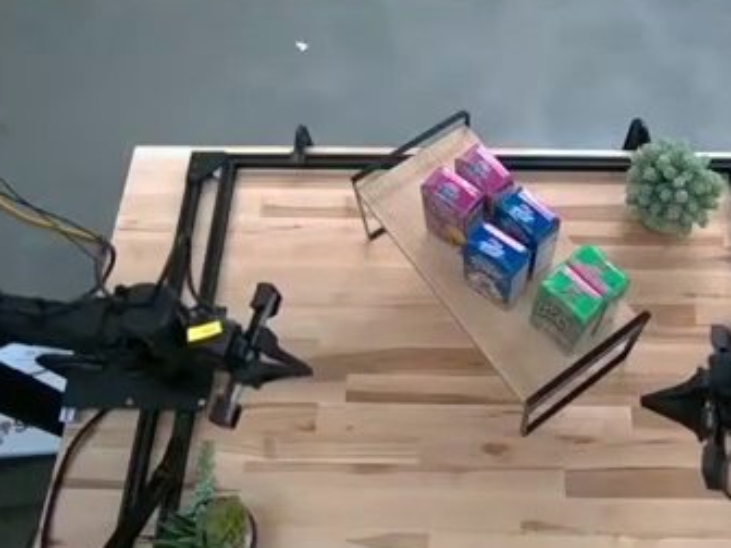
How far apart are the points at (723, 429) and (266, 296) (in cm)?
55.5
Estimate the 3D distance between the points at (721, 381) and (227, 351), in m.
0.565
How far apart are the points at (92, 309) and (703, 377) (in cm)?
73.8
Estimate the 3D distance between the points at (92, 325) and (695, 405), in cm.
71.9
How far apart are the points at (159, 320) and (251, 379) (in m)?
0.131
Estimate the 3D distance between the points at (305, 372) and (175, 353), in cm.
16.2
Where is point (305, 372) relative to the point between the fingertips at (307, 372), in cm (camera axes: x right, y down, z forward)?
-0.1, -0.1, -0.6
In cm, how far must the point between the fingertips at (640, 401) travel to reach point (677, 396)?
4.2
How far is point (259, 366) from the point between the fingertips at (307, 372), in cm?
5.8
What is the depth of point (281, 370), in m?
0.851
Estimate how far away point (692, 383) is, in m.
0.764
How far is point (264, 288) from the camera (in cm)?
86.5
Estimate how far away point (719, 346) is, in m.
0.771
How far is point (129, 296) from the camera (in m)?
0.790
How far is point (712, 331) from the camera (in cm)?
78.5
